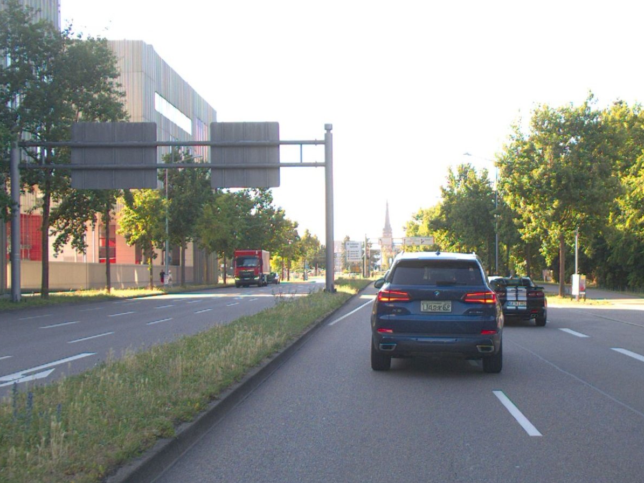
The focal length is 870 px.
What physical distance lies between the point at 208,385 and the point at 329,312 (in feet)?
55.3

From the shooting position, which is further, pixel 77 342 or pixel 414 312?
pixel 77 342

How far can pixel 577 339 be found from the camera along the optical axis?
1899 centimetres

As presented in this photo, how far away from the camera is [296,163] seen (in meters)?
41.7

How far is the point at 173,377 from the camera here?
33.2 ft

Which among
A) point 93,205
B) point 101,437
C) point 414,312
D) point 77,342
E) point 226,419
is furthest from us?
point 93,205

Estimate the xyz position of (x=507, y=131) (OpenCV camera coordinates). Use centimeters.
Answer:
(927, -523, 4291)

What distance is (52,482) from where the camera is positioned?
531 cm

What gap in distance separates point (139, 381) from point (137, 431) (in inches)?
97.9

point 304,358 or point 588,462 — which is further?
point 304,358

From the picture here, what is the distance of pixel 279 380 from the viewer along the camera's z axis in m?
11.8

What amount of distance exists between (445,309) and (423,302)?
0.31m

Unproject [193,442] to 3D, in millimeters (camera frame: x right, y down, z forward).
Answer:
(-1072, 1607, 7398)

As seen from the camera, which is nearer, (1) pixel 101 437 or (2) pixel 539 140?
(1) pixel 101 437

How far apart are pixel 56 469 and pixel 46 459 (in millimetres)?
330

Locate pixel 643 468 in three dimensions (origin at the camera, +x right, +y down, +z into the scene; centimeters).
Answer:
(247, 167, 647)

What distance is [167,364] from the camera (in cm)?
1120

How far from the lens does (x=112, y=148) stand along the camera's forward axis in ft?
139

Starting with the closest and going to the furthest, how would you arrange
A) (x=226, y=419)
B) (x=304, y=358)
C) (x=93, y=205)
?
(x=226, y=419) < (x=304, y=358) < (x=93, y=205)

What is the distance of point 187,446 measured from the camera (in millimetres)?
7159

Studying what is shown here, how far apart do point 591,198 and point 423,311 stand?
30539mm

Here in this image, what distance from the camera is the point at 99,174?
139 feet

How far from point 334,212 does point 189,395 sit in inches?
1294
